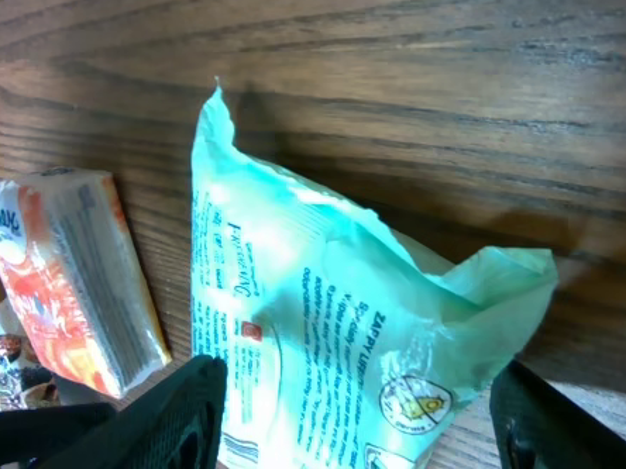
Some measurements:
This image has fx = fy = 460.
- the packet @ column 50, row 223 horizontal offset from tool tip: left by 91 mm
